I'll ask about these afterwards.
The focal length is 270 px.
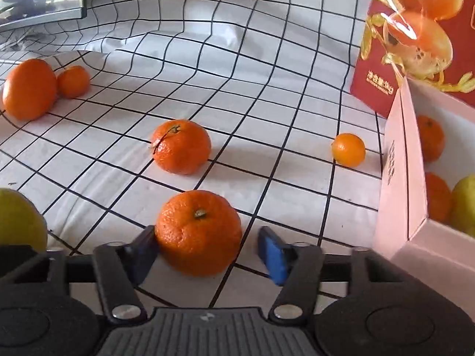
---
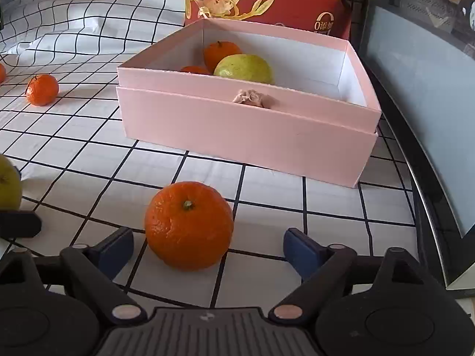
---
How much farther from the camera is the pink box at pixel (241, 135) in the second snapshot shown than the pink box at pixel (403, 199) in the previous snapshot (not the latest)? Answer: 0.069 meters
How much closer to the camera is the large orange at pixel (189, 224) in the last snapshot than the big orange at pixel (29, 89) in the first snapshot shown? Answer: 0.128 meters
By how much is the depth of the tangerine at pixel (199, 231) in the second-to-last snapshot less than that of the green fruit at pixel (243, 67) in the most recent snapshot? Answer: 0.109 meters
